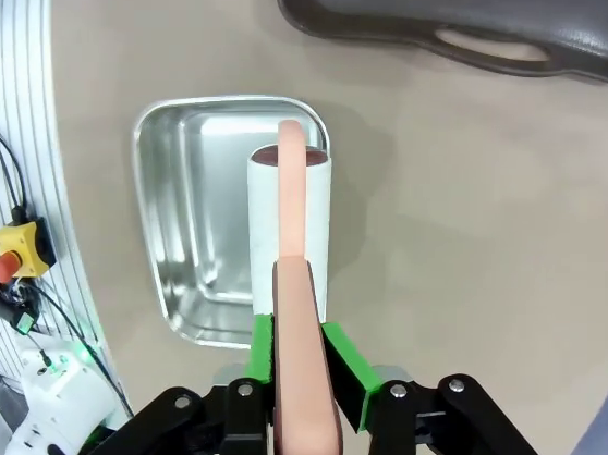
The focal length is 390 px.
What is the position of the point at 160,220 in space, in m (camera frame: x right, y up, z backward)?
(-0.105, 0.006, -0.278)

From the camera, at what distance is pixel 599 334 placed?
312 millimetres

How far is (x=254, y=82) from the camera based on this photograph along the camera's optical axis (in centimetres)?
27.0

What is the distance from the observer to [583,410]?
353 mm

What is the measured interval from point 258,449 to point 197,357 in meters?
0.320

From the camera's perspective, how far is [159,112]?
9.31 inches

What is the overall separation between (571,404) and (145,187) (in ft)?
1.594

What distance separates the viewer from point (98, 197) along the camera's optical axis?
1.053 ft

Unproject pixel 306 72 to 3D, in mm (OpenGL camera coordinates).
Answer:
(2, 109, -263)

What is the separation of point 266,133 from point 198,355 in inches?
9.11

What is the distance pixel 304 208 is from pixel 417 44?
13.6cm

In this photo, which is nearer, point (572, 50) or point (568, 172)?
point (572, 50)

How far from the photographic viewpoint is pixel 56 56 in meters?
0.275

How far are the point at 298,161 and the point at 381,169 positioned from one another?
0.440 feet

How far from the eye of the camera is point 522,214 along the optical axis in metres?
0.281

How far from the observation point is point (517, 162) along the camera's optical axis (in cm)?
26.7

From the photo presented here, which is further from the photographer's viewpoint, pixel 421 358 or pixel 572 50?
pixel 421 358

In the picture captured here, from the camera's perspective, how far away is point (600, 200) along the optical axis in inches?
10.43

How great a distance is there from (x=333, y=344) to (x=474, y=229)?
20.5cm

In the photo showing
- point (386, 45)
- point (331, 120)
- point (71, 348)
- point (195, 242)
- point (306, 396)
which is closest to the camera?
point (306, 396)

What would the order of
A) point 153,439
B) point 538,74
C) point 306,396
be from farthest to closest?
point 538,74 > point 306,396 > point 153,439

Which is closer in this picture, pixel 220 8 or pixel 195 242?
pixel 220 8

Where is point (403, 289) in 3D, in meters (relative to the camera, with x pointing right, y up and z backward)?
(0.083, -0.051, -0.319)
